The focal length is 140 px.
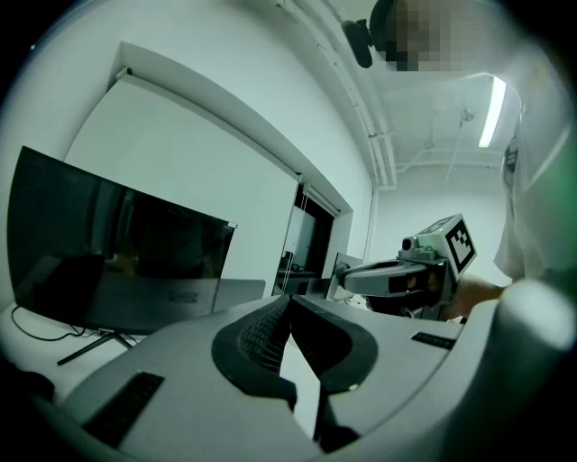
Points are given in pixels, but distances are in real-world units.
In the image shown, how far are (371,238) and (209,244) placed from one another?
276.1 cm

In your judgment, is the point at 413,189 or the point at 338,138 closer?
the point at 338,138

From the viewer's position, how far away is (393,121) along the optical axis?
1.634 metres

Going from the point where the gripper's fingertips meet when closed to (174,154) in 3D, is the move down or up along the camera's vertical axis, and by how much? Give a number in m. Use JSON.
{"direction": "up", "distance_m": 0.397}

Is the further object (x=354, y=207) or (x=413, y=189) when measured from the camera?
(x=413, y=189)

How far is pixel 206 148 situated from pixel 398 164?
3.386m

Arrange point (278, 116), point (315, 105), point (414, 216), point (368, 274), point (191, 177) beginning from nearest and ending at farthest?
point (368, 274) → point (191, 177) → point (278, 116) → point (315, 105) → point (414, 216)

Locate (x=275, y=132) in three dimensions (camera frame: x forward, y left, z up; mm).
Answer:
(691, 81, 575)

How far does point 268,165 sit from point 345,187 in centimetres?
96.1

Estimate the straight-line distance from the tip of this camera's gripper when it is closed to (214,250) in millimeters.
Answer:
315

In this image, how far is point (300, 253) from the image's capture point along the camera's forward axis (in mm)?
1485

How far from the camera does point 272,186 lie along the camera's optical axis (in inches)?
34.82

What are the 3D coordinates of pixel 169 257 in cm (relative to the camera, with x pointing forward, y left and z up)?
(25.9, 28.5, -6.4)

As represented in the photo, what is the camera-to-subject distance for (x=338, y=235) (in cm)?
166.7

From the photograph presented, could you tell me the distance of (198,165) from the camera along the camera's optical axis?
546mm

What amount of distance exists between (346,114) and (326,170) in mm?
1169

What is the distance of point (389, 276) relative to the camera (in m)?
0.133

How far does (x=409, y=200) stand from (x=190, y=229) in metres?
3.352

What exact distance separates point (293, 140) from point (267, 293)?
1.051 meters

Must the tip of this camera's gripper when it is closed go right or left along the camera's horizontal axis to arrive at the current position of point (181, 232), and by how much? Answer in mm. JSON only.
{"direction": "left", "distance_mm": 263}

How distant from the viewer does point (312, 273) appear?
1.608 metres

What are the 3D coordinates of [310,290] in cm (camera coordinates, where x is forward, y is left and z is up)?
(86.3, -14.2, -39.7)

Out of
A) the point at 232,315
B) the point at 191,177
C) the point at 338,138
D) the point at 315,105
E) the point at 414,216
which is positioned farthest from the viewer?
the point at 414,216

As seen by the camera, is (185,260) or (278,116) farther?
(278,116)

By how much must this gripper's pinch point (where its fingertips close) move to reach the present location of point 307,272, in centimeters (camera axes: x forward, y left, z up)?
(144.5, -21.0, -43.2)

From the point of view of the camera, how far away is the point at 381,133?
139.2cm

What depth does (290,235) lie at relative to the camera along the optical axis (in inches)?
53.03
